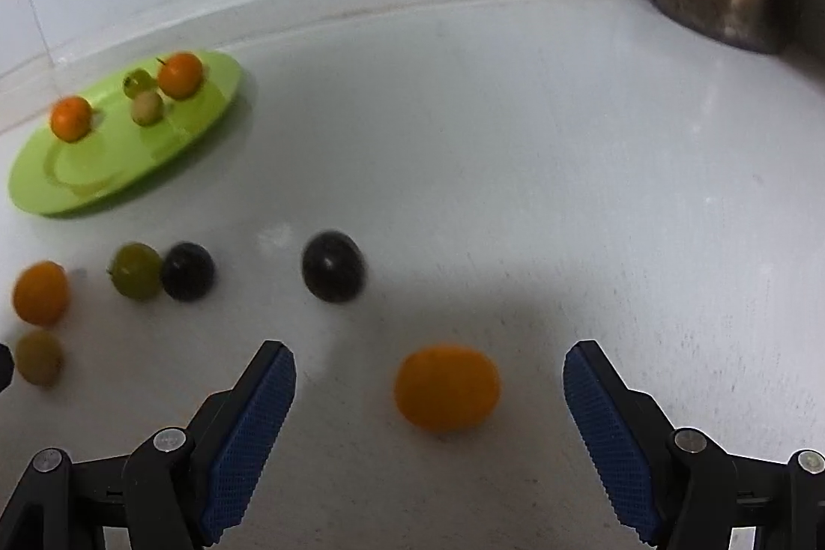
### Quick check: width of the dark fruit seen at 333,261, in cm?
Around 2.7 cm.

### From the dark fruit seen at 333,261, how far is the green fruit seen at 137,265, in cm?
Around 9.9 cm.

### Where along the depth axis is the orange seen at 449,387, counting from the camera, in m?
Around 0.143 m.

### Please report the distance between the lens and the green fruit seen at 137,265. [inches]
Around 7.4 in.

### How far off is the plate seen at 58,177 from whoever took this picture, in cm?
Around 27.0 cm.

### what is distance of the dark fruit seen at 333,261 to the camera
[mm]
Around 184 mm.

